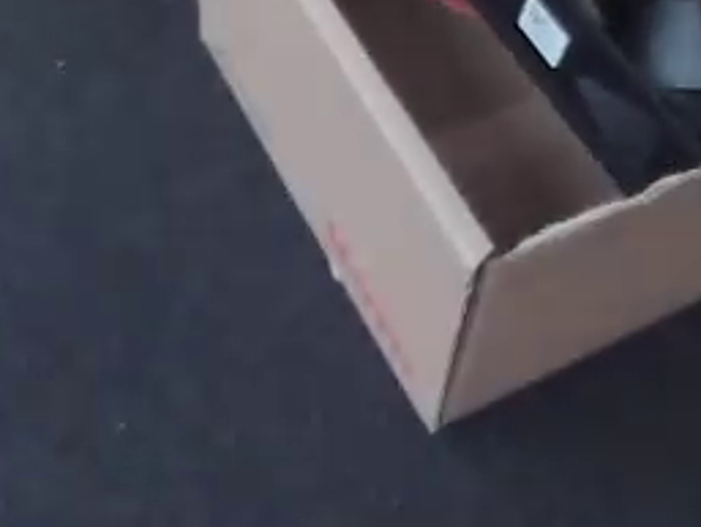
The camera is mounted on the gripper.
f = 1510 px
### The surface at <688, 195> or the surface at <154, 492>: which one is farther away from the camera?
surface at <154, 492>

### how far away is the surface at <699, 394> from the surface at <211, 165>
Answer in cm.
13.6

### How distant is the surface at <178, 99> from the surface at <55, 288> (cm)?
6.2

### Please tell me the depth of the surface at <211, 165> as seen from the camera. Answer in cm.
38.6

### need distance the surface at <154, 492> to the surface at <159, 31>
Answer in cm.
13.1

